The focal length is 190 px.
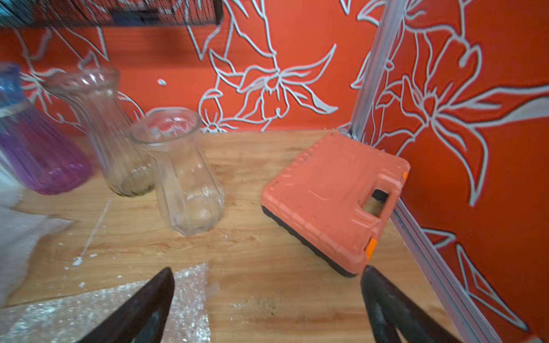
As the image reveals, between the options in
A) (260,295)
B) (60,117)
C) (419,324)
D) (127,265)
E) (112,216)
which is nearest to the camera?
(419,324)

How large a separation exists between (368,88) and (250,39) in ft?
1.163

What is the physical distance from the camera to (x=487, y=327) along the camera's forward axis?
286mm

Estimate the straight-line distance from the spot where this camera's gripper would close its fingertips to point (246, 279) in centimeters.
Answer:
22.5

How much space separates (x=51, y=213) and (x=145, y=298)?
480 mm

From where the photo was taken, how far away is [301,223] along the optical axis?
11.86 inches

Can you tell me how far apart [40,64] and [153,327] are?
29.82 inches

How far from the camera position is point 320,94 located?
1.889 ft

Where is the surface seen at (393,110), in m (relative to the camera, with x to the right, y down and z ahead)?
(0.309, -0.131, 0.475)

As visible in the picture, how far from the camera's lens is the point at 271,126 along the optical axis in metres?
0.628

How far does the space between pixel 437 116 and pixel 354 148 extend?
0.150 metres

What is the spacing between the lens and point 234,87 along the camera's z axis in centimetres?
55.2

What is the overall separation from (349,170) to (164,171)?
1.069 feet

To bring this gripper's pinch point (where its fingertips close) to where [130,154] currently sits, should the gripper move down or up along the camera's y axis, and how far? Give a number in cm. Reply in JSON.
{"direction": "up", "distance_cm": 7.4}

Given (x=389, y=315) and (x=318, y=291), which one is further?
(x=318, y=291)

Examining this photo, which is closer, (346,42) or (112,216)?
(112,216)

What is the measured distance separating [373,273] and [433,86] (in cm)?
41.9

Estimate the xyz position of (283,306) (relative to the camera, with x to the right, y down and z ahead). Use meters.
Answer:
(0.020, 0.178, 0.264)

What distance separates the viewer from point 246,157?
1.656ft

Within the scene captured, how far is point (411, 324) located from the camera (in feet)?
0.210

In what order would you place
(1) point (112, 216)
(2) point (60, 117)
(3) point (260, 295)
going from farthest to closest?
(2) point (60, 117), (1) point (112, 216), (3) point (260, 295)

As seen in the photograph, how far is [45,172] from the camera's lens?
1.295 feet

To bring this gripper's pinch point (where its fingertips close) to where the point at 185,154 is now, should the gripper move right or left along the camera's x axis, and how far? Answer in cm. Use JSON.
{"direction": "left", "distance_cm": 11.3}

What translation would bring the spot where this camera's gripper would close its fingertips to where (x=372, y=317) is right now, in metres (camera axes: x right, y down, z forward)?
(0.046, 0.013, -0.008)

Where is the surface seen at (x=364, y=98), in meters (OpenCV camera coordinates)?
(0.286, -0.194, 0.575)

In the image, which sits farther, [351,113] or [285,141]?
[351,113]

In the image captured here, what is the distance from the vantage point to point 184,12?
38.0 centimetres
